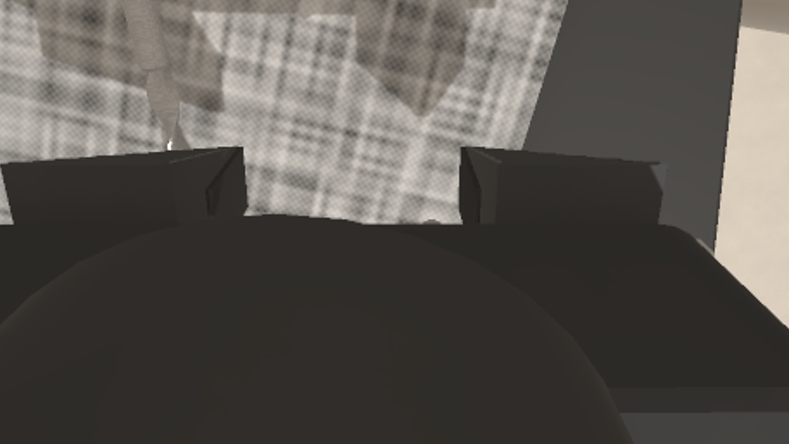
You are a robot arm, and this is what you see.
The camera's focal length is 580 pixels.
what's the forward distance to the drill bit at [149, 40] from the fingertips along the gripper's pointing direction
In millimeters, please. 22 millimeters forward.
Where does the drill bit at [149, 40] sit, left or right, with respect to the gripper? From what I can see, left.
